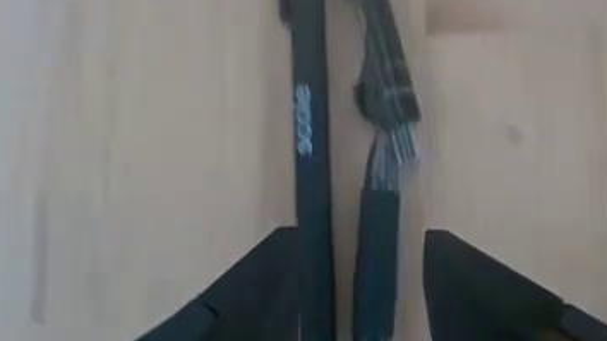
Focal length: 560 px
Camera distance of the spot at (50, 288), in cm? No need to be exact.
16 cm

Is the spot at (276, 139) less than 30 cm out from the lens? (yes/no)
yes

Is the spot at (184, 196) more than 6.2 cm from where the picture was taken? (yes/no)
yes

